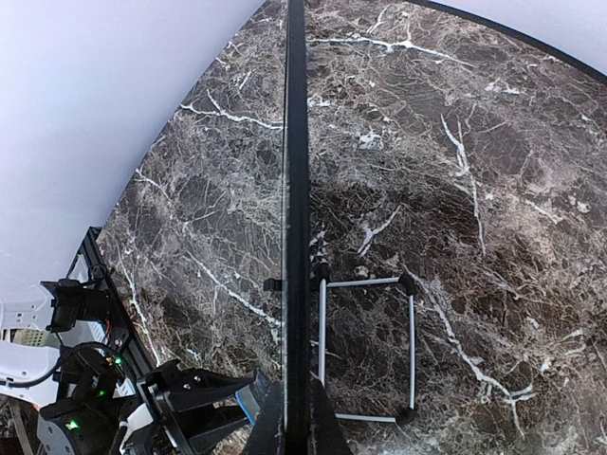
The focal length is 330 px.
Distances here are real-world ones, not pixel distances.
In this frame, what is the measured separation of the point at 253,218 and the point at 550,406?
42.0 cm

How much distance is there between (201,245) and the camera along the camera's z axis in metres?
0.467

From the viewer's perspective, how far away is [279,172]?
1.418 ft

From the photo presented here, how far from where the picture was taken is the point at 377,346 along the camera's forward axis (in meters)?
0.319

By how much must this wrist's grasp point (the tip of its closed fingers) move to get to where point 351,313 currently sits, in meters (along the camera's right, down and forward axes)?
(0.061, 0.040, 0.247)

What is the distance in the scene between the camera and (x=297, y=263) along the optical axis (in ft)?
0.254

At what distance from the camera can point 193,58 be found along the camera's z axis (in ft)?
1.950

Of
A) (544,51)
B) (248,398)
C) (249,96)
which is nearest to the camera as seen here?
(248,398)

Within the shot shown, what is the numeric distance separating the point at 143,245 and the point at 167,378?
33.0cm

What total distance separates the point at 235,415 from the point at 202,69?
2.113 feet

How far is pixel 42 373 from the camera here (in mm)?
253

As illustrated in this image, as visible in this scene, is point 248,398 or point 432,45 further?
point 432,45

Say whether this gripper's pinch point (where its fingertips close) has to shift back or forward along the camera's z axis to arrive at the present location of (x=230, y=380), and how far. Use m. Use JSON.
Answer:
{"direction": "forward", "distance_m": 0.175}

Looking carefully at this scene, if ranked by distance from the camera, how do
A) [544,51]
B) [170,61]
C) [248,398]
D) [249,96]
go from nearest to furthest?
1. [248,398]
2. [544,51]
3. [249,96]
4. [170,61]

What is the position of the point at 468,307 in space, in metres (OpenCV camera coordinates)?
(0.172, 0.079, 0.285)

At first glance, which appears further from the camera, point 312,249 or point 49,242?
point 49,242

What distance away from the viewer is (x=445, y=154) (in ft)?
1.088

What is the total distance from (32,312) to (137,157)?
1.295ft

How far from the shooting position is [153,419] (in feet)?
0.757

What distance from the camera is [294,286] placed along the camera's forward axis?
0.250 ft

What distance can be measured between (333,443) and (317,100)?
1.433ft

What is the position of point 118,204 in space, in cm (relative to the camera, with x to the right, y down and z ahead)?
(-37.4, -5.1, 61.8)

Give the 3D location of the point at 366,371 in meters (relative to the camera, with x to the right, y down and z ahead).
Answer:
(0.076, 0.151, 0.317)

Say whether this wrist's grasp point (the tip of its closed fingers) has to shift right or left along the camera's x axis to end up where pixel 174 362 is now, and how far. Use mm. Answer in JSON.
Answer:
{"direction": "left", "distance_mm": 124}

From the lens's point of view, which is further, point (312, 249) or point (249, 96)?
point (249, 96)

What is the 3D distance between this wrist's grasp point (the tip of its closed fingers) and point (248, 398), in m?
0.163

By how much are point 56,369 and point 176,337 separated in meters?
0.201
